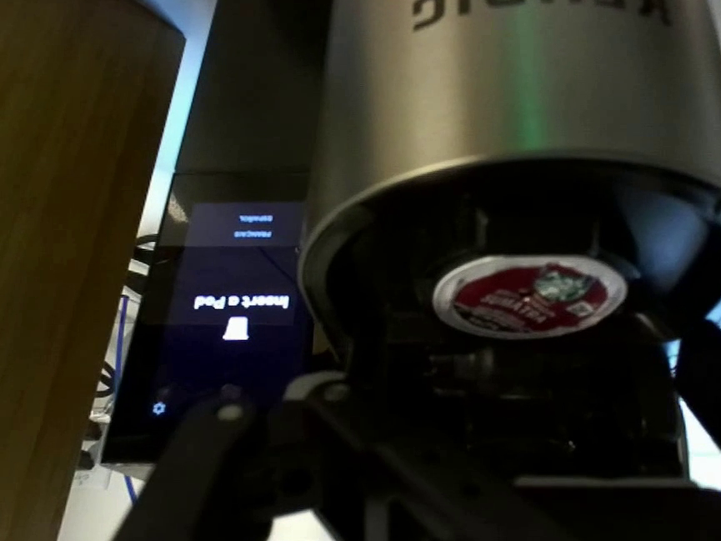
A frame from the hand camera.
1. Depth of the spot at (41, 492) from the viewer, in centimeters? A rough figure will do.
roughly 31 centimeters
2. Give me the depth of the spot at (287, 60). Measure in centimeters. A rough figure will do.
roughly 30 centimeters
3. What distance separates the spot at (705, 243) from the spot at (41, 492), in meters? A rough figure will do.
roughly 0.32 meters
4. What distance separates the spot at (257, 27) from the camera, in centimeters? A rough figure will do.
roughly 31 centimeters
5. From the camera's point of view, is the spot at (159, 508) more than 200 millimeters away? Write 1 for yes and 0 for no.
0
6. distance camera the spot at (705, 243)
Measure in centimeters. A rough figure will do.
roughly 14 centimeters
